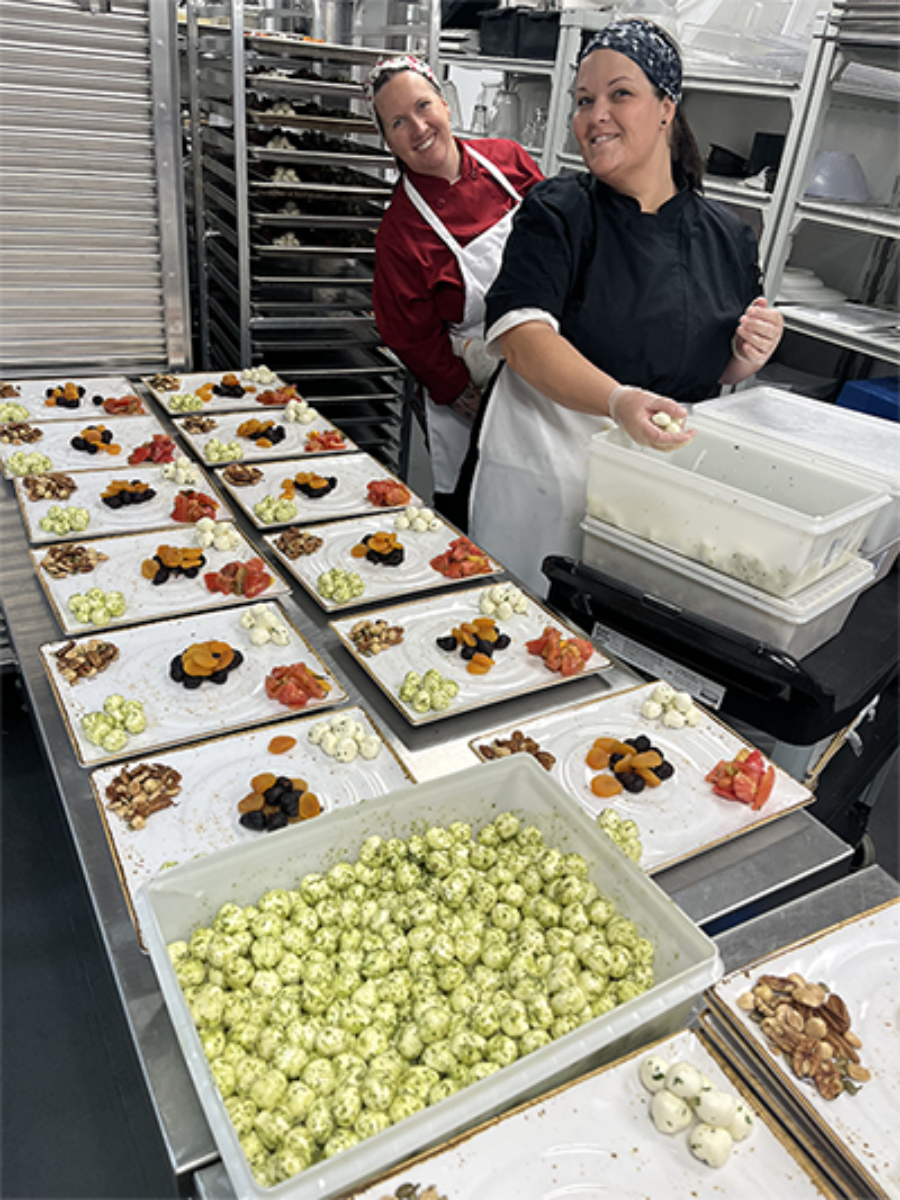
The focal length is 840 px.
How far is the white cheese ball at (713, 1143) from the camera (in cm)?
79.5
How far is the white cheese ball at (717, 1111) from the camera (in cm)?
80.6
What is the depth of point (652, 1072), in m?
0.845
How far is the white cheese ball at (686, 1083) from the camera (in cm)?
82.7
